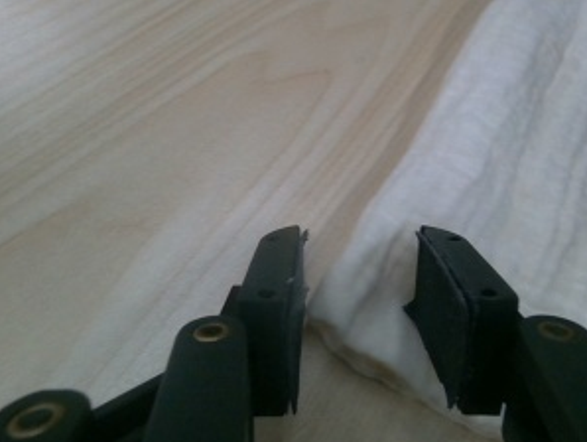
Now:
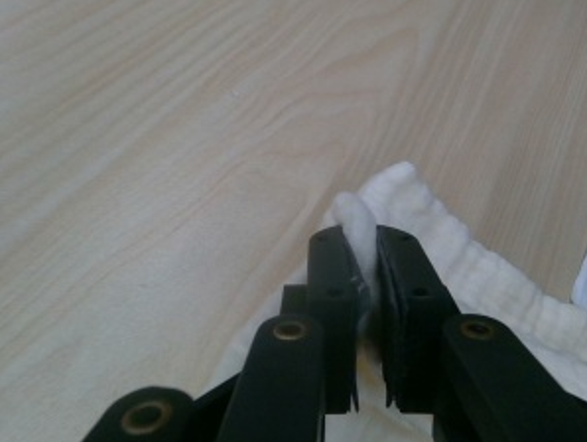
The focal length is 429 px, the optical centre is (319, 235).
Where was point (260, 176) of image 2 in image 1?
out of view
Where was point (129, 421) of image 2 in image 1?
on the gripper
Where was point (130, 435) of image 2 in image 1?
on the gripper
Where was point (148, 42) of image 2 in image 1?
out of view
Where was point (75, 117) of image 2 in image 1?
out of view
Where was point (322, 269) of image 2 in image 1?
on the gripper
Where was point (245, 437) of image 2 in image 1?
on the gripper
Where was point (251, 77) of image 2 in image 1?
out of view
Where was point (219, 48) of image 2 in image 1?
out of view
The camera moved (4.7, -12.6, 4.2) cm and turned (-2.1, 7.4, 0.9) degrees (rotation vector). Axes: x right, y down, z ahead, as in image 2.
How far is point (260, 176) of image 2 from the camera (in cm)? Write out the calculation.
In image 1: out of view, so can't triangulate
Depth ≈ 16.0 cm
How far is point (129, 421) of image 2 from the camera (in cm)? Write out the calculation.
In image 1: it moves with the camera, so can't triangulate
Depth ≈ 5.6 cm
